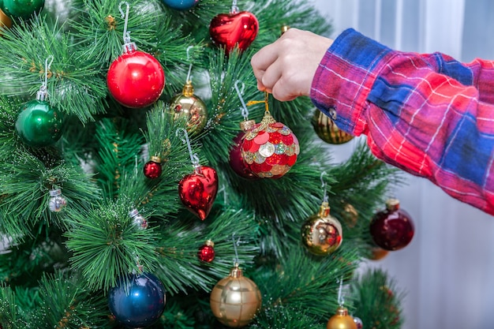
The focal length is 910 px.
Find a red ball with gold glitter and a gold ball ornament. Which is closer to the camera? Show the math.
Red ball with gold glitter: at (270, 148), depth: about 96.1 cm
Gold ball ornament: at (235, 299), depth: about 108.5 cm
Compare the depths: 96.1 < 108.5
Closer to the camera: red ball with gold glitter
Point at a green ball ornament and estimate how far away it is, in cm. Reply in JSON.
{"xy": [39, 124], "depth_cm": 97.7}
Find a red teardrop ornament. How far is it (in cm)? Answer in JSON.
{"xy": [199, 191], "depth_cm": 102.3}
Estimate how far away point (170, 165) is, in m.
1.04
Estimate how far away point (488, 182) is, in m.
0.79
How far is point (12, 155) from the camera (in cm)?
102.7
